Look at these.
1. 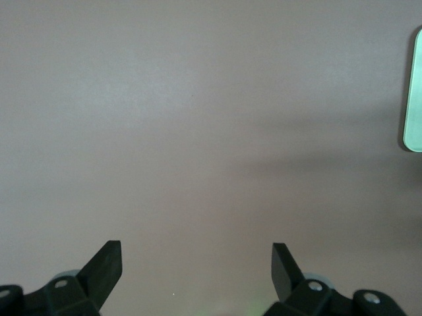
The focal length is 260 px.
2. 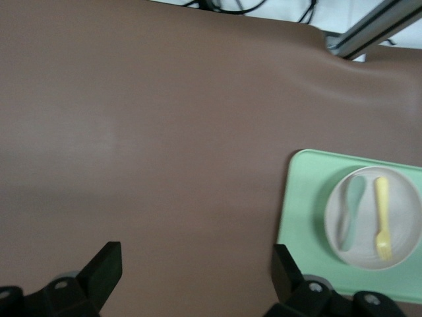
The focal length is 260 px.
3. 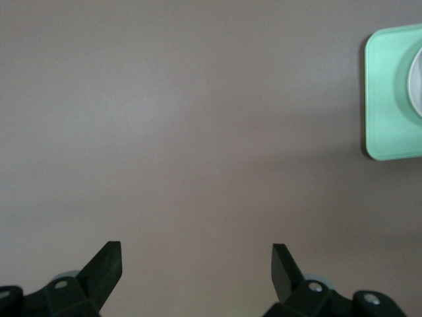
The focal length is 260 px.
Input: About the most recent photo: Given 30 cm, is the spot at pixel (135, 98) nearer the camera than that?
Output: nope
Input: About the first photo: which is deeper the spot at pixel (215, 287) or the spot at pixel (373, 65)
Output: spot at pixel (215, 287)
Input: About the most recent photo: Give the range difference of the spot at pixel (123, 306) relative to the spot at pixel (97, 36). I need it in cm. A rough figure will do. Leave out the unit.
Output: 11
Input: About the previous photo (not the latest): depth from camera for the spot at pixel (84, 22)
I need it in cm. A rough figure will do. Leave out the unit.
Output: 46
